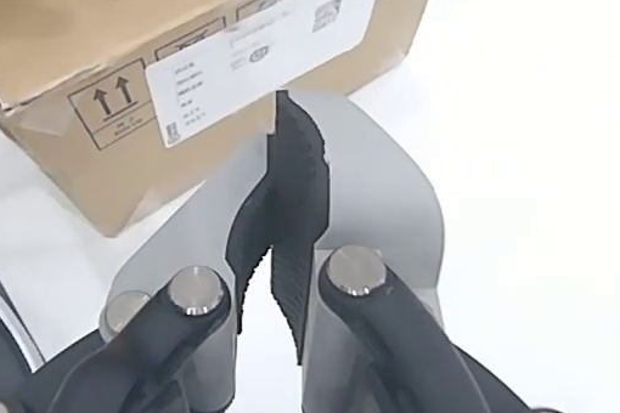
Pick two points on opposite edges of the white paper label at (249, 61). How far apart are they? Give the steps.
Real size ≈ 12.5 cm
Opposite edges: (155, 108), (374, 0)
Apparent size = √((374 - 155)² + (108 - 0)²) = 244 px
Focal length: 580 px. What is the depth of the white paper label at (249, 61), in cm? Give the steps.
Distance = focal length × real size / apparent size = 580 × 12.5 / 244 = 29.7 cm
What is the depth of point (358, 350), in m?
0.080
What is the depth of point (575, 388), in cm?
31.9
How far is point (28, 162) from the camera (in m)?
0.372
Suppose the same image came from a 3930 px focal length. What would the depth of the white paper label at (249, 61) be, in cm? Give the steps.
Distance = focal length × real size / apparent size = 3930 × 12.5 / 244 = 201.3 cm
